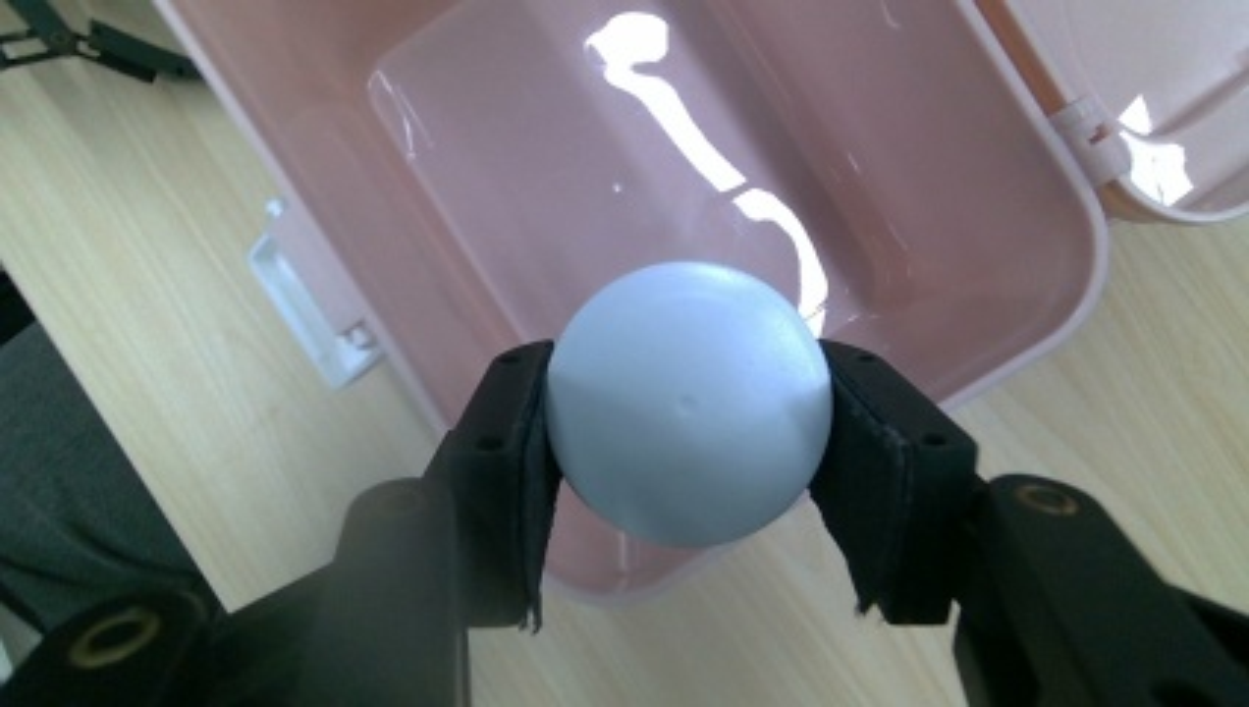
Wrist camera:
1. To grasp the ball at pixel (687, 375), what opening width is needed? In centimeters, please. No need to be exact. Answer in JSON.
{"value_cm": 4}
